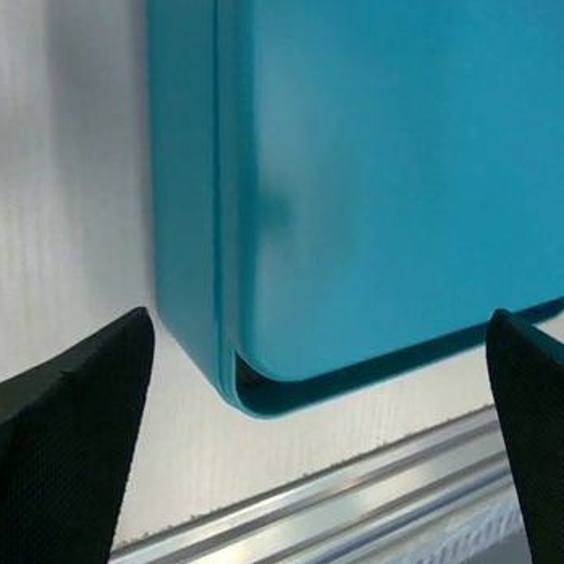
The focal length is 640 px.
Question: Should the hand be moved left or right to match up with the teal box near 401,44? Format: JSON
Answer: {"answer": "right"}

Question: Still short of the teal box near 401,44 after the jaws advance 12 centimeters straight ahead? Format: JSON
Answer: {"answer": false}

